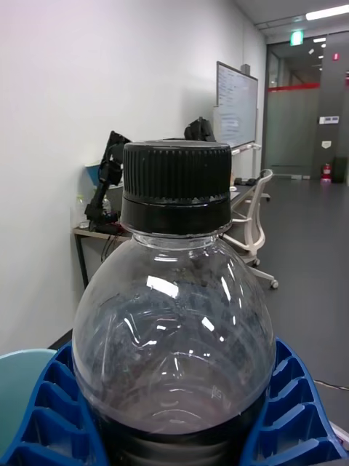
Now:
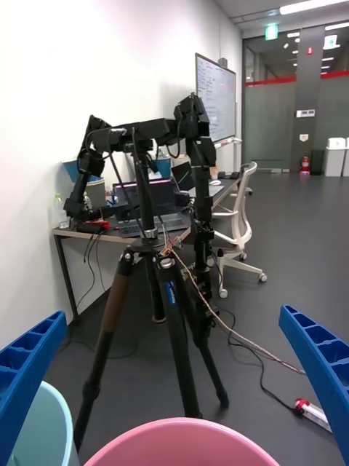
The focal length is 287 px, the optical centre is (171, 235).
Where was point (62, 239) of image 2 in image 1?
[81, 239]
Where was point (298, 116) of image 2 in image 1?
[321, 122]
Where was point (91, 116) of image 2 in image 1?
[112, 132]
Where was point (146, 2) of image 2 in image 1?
[171, 13]
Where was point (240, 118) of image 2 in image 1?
[261, 123]
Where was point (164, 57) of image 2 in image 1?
[186, 65]
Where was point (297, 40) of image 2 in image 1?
[323, 45]
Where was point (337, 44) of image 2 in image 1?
out of view
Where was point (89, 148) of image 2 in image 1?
[108, 160]
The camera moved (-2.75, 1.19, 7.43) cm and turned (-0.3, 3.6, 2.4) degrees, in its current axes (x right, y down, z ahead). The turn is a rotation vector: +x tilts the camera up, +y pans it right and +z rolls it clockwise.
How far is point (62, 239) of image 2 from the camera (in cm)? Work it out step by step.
In image 1: (81, 239)
Lens distortion: small
With the camera's turn undone = (81, 239) rotated by (0.3, -3.6, -2.4) degrees = (61, 242)
Shift in y = 242 - 239 = 3 px, too small to triangulate
Depth by eye ≈ 175.7 cm
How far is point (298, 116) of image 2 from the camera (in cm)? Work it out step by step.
In image 1: (321, 122)
Lens distortion: small
With the camera's turn undone = (321, 122) rotated by (0.3, -3.6, -2.4) degrees = (294, 118)
Shift in x = 294 - 298 = -4 px, too small to triangulate
Depth by eye ≈ 565.4 cm
